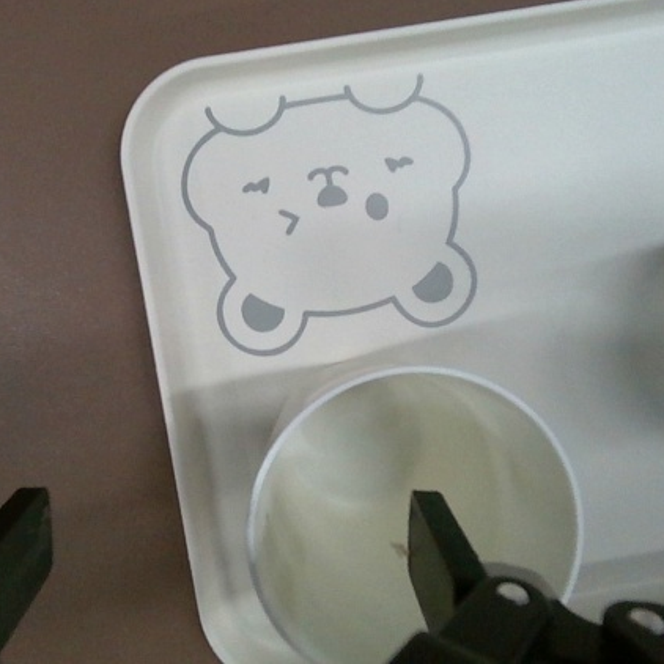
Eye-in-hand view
Q1. Without moving the cup seen at (376, 435), would the gripper need to be moved left to get in line with it? Return a boolean.
A1. False

Q2. Which vertical direction in the frame gets the cup seen at (376, 435) over to the tray seen at (537, 180)?
A2. Up.

Q3. In relation to the cup seen at (376, 435), is the tray seen at (537, 180) right or left in the image?
A3. Right.

